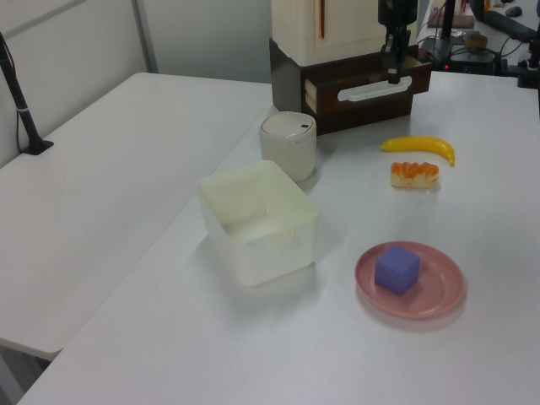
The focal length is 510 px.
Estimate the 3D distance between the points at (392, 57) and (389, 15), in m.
0.079
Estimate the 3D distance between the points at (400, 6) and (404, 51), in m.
0.107
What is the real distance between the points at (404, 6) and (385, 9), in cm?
3.7
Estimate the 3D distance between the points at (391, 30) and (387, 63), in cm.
7.1
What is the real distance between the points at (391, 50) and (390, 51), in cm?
0.2
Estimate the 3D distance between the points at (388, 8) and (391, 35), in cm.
5.0
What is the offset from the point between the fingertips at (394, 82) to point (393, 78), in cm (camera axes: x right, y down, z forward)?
-0.6, -0.5, -1.7
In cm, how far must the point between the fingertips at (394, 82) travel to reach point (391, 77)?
2.2
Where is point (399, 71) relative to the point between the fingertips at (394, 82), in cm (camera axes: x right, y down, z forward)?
0.4, -1.7, -2.6
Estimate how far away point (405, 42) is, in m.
1.042
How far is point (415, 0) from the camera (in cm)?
97.4
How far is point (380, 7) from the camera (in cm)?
99.6
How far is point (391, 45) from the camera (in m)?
1.003
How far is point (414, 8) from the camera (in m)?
0.980
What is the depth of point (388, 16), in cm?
98.6
